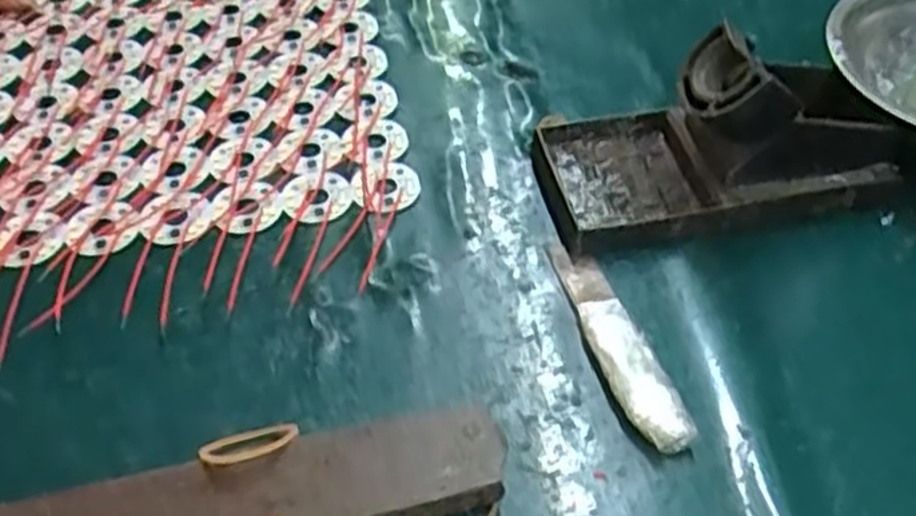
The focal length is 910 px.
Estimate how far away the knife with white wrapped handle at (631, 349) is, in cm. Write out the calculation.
Edges: (552, 242), (681, 452)
Real size ~ 9.5 cm
Apparent size = sqrt((681 - 552)**2 + (452 - 242)**2) = 246 px
Depth = focal length * real size / apparent size = 910 * 9.5 / 246 = 35.1 cm
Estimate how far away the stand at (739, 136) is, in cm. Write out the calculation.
Edges: (540, 187), (896, 124)
Real size ~ 15.8 cm
Apparent size = sqrt((896 - 540)**2 + (187 - 124)**2) = 362 px
Depth = focal length * real size / apparent size = 910 * 15.8 / 362 = 39.7 cm
